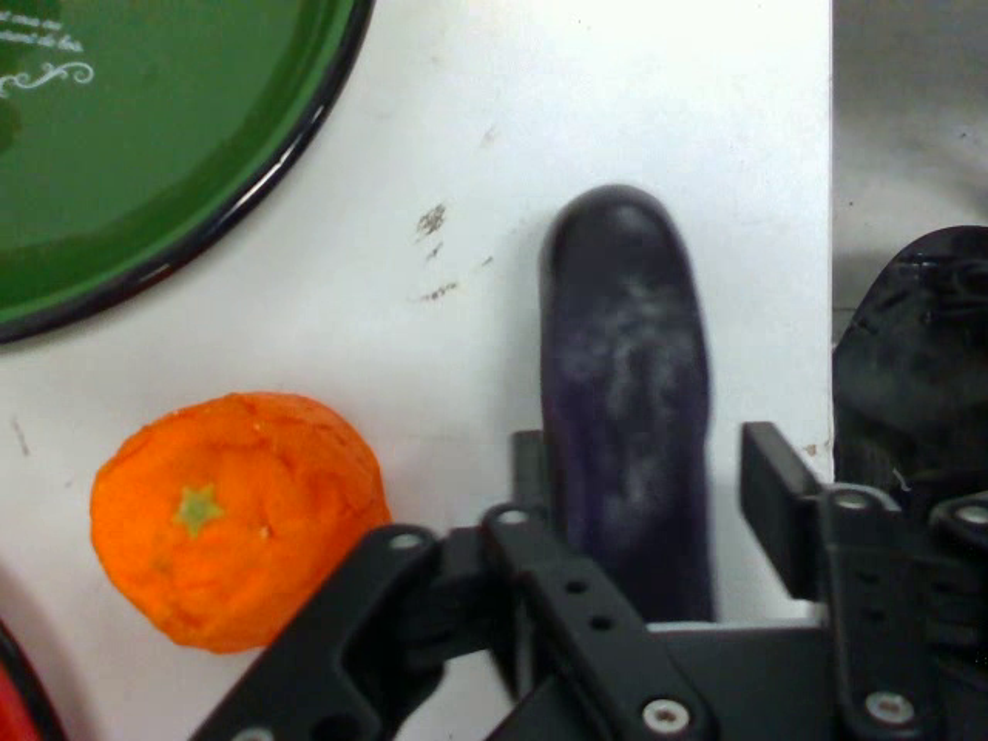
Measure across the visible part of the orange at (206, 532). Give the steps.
Actual size ≈ 6.1 cm
Edges: (133, 606), (330, 407)
Size in the image = sqrt((330 - 133)^2 + (606 - 407)^2) = 280 px
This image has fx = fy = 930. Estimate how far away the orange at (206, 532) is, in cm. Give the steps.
Depth = focal length * actual size / size in the image = 930 * 6.1 / 280 = 20.3 cm
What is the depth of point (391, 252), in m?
0.25
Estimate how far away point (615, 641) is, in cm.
10.6
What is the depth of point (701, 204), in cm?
25.0
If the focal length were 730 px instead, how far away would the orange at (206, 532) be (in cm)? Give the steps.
Depth = focal length * actual size / size in the image = 730 * 6.1 / 280 = 15.9 cm
